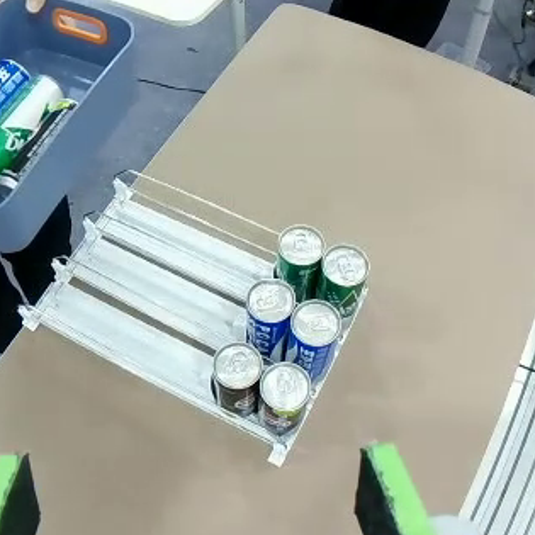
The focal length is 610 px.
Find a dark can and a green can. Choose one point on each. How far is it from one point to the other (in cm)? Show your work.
Dark can: at (272, 303), depth ≈ 62.5 cm
Green can: at (343, 272), depth ≈ 63.6 cm
Offset in the image plane ≈ 8.4 cm
Depth offset = 63.6 - 62.5 = 1.1 cm
Total distance = √(offset in the image plane² + depth offset²) = √(8.4² + 1.1²) = 8.5 cm
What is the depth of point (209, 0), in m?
1.10
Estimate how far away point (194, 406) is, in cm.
72.4
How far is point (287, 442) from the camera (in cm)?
67.4
